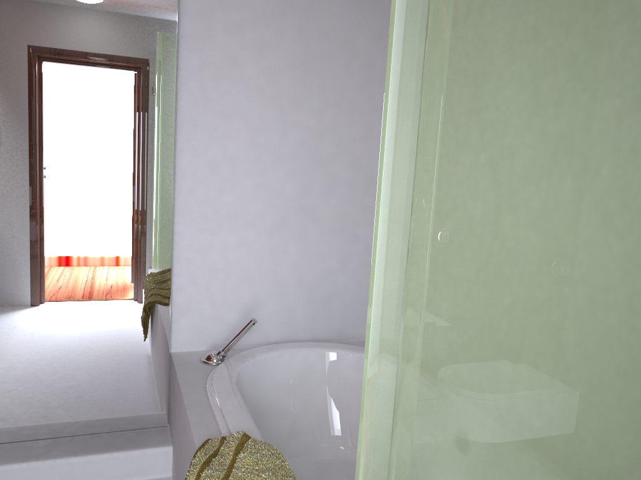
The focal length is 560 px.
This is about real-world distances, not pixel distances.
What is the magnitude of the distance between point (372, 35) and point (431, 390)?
215 centimetres

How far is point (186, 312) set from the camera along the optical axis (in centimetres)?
232

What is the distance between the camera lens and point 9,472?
201 centimetres

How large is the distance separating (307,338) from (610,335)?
7.35 feet

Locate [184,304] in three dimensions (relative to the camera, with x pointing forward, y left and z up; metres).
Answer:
(2.31, 0.57, -0.27)

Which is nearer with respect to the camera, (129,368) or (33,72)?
(33,72)

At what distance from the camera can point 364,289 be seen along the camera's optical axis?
2.59 m

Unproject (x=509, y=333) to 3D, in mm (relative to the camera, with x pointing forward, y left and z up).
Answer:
(424, -145, -72)

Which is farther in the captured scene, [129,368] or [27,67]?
[129,368]

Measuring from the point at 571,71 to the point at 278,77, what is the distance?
204 cm

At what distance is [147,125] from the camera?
214 cm

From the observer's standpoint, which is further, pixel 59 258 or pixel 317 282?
pixel 317 282

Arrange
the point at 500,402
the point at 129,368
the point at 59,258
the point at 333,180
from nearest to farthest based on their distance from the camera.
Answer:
the point at 500,402
the point at 59,258
the point at 129,368
the point at 333,180

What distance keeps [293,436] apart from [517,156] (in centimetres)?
208

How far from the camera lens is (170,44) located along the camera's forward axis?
2120 millimetres

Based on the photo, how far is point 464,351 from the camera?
0.48 metres

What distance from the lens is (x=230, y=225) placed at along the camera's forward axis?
7.64 ft

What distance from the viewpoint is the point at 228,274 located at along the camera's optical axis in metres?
2.36

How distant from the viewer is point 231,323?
2.40 m

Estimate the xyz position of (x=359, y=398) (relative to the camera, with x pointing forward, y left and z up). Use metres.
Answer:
(2.34, -0.17, -0.67)

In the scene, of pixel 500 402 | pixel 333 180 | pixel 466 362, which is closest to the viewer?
pixel 500 402

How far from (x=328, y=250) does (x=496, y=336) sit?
2064 millimetres

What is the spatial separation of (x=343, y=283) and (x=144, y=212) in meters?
0.93
